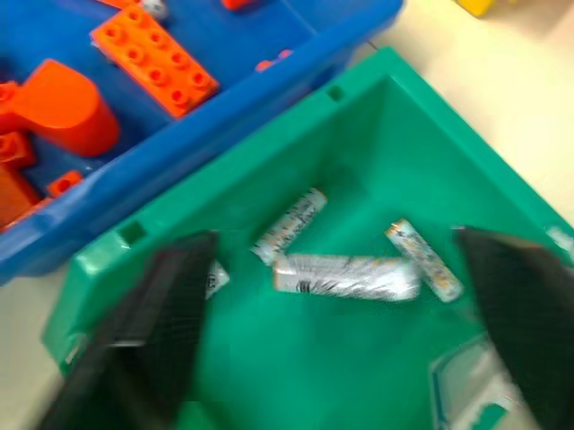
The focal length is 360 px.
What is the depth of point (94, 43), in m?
0.195
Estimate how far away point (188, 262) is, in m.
0.075
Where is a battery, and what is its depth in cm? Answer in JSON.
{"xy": [389, 279], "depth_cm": 15.2}
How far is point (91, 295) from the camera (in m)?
0.108
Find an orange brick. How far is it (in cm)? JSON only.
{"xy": [130, 39], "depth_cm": 19.3}
